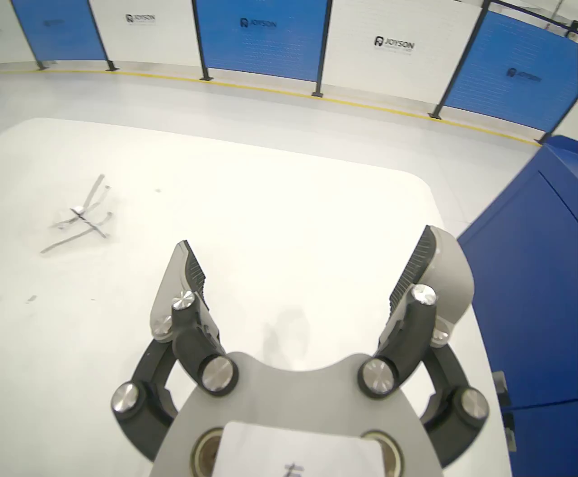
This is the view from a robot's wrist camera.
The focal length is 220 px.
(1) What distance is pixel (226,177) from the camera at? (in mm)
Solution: It's about 413 mm away.
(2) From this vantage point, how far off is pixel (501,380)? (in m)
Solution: Approximately 0.228 m.
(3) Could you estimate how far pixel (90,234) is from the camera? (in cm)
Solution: The camera is 28.2 cm from pixel (90,234).
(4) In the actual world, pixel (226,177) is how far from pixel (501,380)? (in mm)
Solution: That's roughly 492 mm.
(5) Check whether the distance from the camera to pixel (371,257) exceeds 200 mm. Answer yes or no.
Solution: Yes
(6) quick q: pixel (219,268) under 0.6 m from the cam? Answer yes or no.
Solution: Yes
